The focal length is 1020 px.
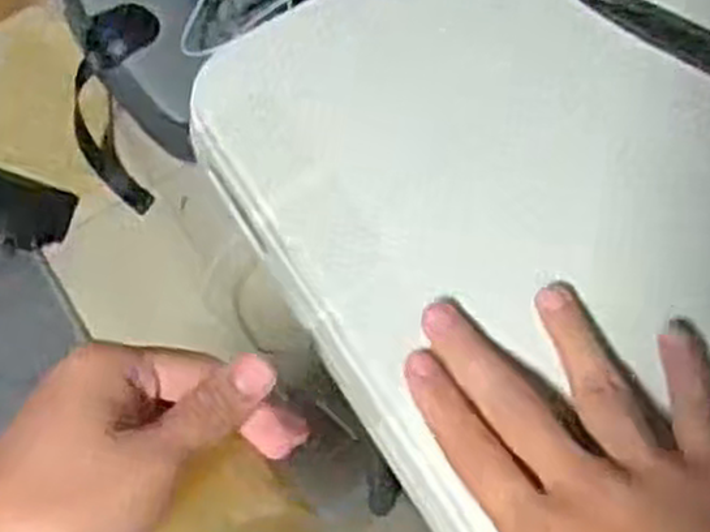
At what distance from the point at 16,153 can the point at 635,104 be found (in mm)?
992

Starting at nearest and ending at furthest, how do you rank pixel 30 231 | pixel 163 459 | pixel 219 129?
pixel 163 459, pixel 219 129, pixel 30 231

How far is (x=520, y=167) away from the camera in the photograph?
463 mm

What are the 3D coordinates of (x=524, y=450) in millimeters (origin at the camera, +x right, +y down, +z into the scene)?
(60, 66, 366)

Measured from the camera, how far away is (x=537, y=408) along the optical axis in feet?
1.229

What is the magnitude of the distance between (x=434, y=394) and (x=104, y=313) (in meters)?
0.936

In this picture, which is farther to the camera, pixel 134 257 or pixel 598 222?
pixel 134 257

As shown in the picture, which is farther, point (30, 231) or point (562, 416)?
point (30, 231)

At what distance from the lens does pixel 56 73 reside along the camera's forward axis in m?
1.239

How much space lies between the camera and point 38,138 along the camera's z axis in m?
1.256

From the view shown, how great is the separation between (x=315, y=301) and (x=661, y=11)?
0.667 feet

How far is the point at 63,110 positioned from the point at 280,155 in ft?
2.834

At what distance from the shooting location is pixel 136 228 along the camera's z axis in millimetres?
1263

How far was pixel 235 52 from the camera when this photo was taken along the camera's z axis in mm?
460

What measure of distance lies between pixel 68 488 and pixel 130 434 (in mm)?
28

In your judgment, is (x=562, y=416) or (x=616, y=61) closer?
(x=562, y=416)

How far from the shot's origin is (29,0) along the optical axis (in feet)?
4.530

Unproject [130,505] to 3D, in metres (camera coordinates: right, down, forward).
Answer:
(-0.077, 0.082, 0.349)

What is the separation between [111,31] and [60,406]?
2.895 feet

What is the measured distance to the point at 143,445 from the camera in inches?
14.11

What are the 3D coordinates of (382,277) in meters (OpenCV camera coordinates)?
(0.011, 0.005, 0.418)

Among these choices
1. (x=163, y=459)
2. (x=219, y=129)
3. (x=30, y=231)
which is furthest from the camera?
(x=30, y=231)

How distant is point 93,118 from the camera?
125.9cm
